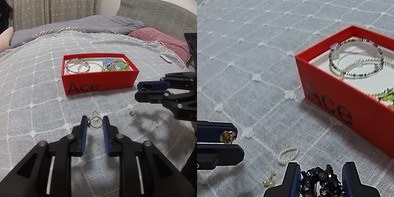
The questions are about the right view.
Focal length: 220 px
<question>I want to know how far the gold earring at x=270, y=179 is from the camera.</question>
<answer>Looks like 191 mm.</answer>
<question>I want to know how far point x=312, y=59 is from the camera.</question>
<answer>Looks like 245 mm.</answer>
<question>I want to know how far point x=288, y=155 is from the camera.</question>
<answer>Looks like 207 mm.</answer>
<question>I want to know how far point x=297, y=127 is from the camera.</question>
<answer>Looks like 232 mm.</answer>
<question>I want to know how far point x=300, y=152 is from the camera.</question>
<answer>Looks like 206 mm.</answer>
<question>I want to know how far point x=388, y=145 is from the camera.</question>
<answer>Looks like 175 mm.</answer>
